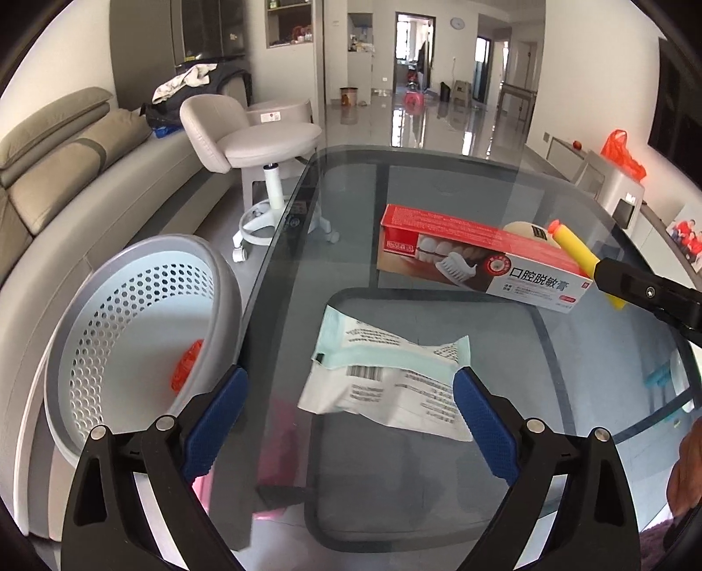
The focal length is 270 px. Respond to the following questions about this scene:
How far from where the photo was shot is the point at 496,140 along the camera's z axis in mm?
2626

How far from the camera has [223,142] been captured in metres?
0.619

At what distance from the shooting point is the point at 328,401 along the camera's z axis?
13.8cm

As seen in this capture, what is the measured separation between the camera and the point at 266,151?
1.889 ft

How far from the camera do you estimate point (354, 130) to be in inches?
92.77

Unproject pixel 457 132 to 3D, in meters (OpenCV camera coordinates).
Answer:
(1.274, -1.915, 2.603)

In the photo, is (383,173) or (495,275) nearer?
(495,275)

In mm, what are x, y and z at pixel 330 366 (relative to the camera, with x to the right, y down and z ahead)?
(-11, 41, 149)

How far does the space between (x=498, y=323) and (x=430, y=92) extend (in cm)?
572.7

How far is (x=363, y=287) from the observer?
0.248 metres

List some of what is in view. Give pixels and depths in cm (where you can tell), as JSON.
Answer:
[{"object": "beige sofa", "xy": [66, 176]}, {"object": "white stool", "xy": [263, 145], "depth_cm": 57.9}, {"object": "grey perforated basket", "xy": [132, 316], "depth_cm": 27.6}, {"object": "glass table", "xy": [439, 185]}]

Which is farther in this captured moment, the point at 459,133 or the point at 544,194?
the point at 459,133

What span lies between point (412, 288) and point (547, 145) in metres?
2.574

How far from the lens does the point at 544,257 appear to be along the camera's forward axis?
0.614 feet

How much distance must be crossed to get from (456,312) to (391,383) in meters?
0.109

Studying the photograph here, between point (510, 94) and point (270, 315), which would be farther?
point (510, 94)

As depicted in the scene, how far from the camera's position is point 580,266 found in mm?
117

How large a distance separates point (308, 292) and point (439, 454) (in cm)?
17.2
